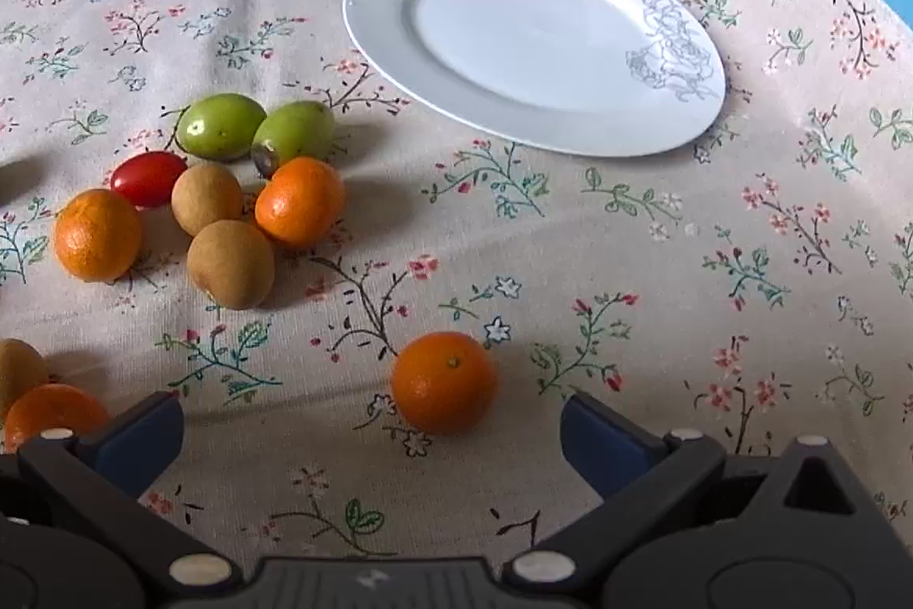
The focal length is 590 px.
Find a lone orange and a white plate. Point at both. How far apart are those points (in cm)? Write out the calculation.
Lone orange: pixel (442, 382), depth ~ 15.3 cm
White plate: pixel (535, 41), depth ~ 27.6 cm
Offset across the image ~ 15.9 cm
Depth offset = 27.6 - 15.3 = 12.3 cm
Total distance = sqrt(offset across the image**2 + depth offset**2) = sqrt(15.9**2 + 12.3**2) = 20.1 cm
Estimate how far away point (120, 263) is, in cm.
18.8
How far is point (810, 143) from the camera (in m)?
0.247
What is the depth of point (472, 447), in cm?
16.5
